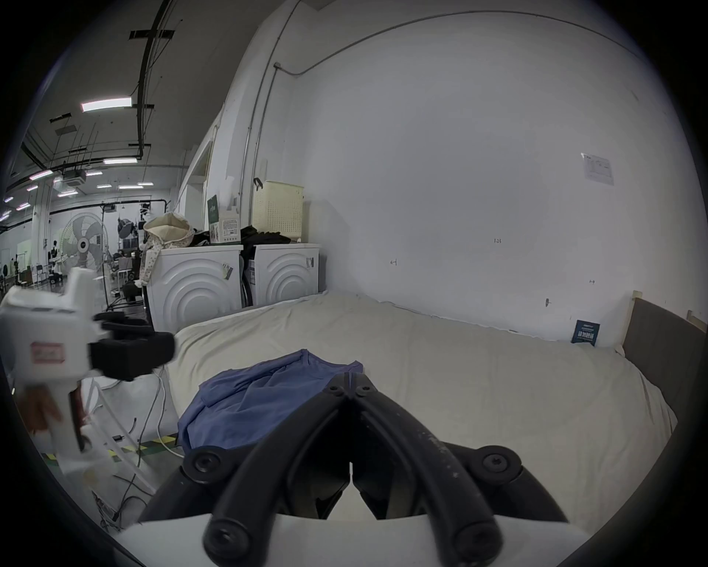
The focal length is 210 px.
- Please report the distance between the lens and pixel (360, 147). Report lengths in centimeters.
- Depth: 139.6cm.
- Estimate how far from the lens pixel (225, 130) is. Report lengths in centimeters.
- It's 168.1cm away.
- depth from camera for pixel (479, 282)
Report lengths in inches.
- Somewhere near 40.7in.
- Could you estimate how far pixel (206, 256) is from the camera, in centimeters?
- 93.6cm, roughly.
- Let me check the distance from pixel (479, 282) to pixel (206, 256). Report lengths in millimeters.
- 1497mm or so.
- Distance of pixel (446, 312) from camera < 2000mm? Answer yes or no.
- yes
